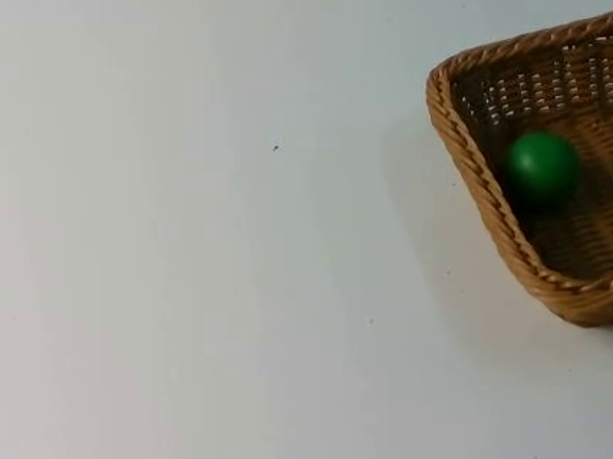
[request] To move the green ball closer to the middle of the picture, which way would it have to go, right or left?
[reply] left
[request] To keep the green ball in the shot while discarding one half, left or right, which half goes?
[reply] left
